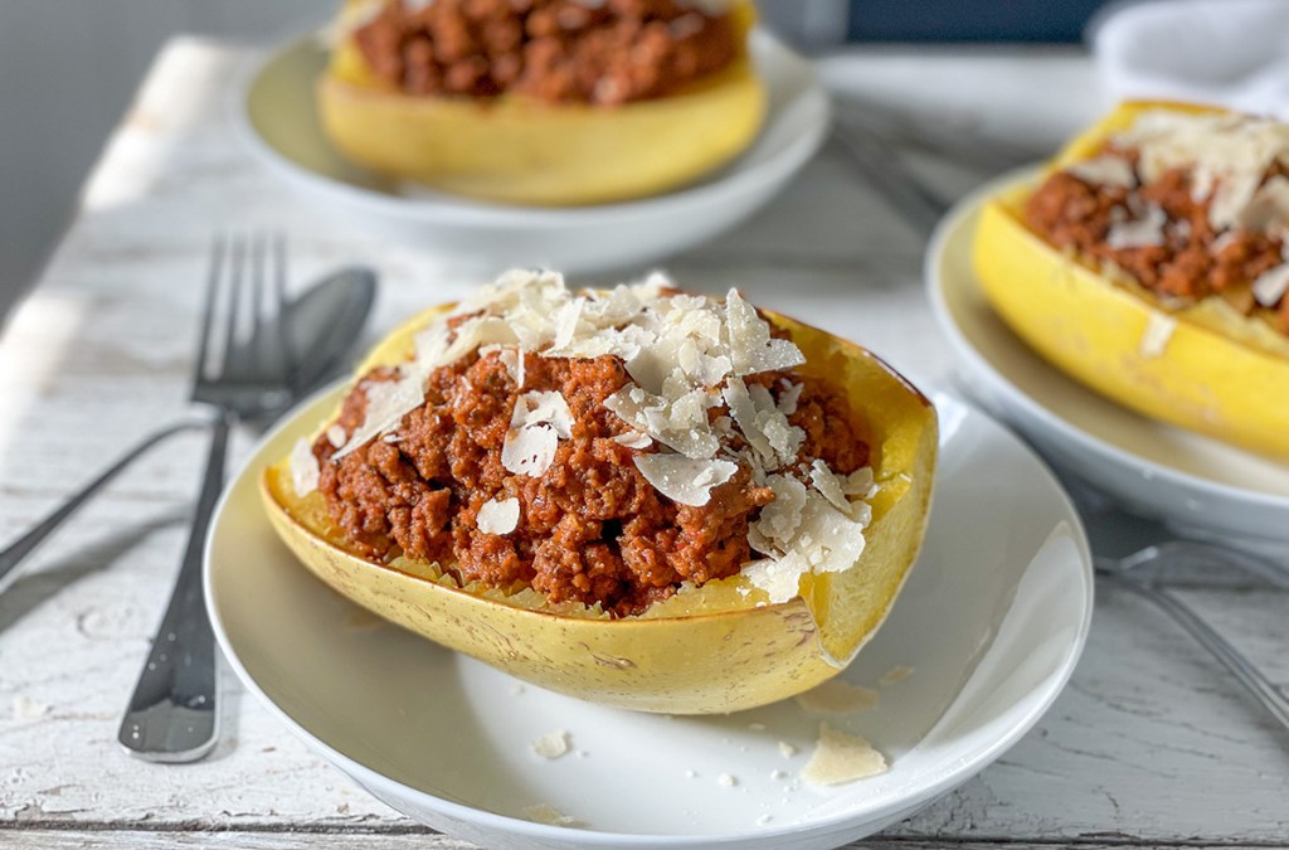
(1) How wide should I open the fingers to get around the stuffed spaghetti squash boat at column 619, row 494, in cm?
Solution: It measures about 10.8 cm.
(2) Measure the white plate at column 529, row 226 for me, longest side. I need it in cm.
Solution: 21.3 cm end to end.
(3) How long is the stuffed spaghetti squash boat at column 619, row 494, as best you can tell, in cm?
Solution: 17.2 cm.
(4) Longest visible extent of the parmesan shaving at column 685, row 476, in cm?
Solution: 2.5 cm, roughly.
